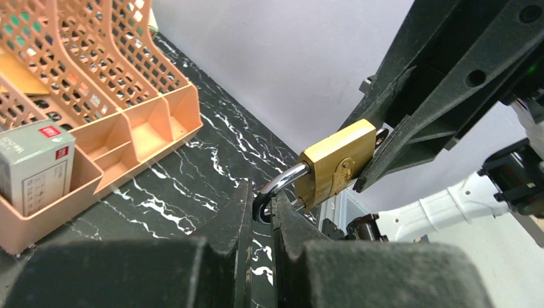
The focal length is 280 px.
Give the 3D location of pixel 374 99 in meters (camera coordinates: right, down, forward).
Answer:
(0.061, -0.032, 0.156)

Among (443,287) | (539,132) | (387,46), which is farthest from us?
(387,46)

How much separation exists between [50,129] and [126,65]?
21.7 centimetres

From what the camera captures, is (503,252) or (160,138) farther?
(503,252)

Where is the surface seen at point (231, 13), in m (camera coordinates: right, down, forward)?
(-0.085, -0.339, 0.654)

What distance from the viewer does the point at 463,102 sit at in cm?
16.0

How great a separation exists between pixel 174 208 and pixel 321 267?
439 millimetres

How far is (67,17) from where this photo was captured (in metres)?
0.442

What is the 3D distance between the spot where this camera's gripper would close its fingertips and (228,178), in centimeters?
41.2

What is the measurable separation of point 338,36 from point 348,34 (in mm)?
23

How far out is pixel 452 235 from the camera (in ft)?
8.480

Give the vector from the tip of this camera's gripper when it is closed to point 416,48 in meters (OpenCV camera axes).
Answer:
(0.085, -0.078, 0.003)

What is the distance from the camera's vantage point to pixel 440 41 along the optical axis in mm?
162

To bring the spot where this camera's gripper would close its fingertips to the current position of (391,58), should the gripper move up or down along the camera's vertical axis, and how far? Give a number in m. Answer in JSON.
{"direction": "up", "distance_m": 0.074}

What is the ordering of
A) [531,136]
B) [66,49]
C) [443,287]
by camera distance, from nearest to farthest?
[443,287] → [531,136] → [66,49]

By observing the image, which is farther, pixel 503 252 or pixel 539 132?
pixel 503 252

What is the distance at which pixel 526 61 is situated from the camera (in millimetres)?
142

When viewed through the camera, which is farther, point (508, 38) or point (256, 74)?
point (256, 74)

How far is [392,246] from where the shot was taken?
0.033 metres

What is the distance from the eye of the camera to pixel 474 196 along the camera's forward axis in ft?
1.456

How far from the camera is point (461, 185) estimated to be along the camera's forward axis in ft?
1.528

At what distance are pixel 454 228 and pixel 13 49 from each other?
3.204 m

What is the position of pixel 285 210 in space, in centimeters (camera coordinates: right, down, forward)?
(0.7, 2.0, 10.5)

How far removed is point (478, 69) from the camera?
138 millimetres

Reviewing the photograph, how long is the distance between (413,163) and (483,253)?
2.804m

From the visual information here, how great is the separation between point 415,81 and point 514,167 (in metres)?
0.374

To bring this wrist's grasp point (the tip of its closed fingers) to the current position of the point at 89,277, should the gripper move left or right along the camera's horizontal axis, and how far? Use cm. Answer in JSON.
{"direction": "left", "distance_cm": 1.8}
